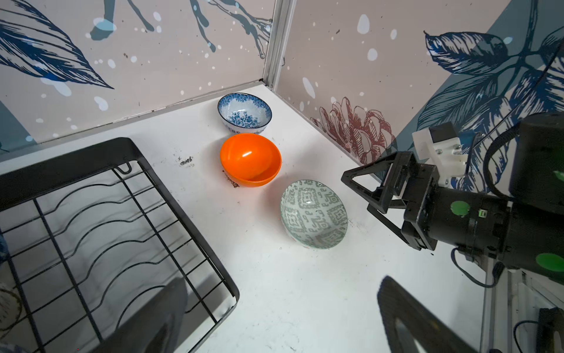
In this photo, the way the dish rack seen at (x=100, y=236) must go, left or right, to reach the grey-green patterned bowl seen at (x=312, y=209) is right.
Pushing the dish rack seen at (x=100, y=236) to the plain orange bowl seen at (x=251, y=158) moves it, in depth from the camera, farther
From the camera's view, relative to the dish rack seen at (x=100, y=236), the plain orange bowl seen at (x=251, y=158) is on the right.
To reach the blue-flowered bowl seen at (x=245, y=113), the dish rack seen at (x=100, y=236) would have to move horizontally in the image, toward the right.
